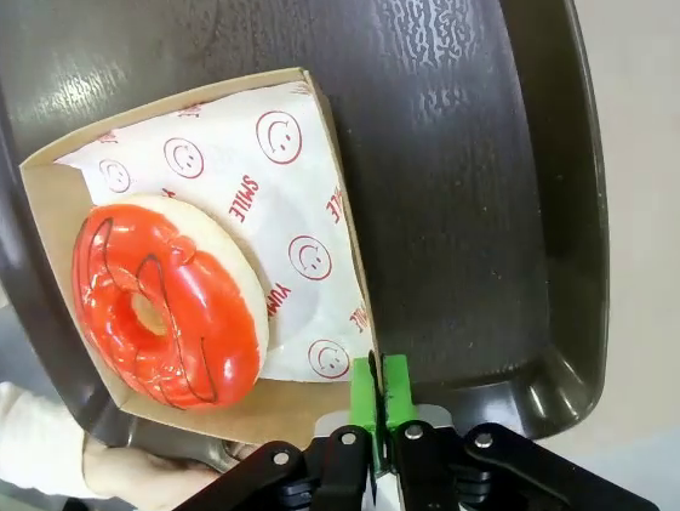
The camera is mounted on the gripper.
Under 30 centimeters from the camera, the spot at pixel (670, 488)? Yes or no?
no
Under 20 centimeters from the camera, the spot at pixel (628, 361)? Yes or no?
no
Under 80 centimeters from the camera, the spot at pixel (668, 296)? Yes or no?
yes
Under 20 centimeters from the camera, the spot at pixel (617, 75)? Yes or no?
no
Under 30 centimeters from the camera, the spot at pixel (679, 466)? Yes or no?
no
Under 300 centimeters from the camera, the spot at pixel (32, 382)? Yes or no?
yes
